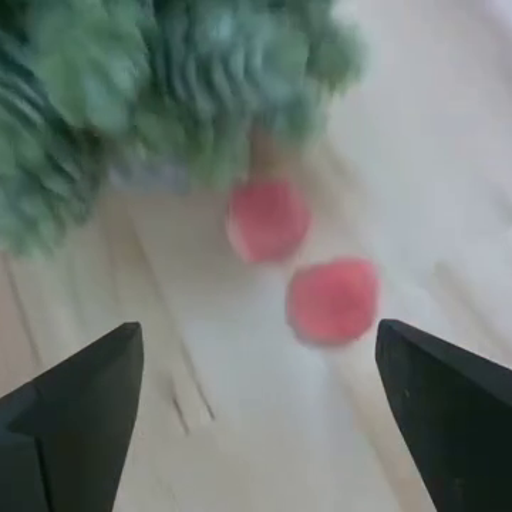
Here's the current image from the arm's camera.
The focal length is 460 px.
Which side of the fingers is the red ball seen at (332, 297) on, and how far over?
3.2cm right
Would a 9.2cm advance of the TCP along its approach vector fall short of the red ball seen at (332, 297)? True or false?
false
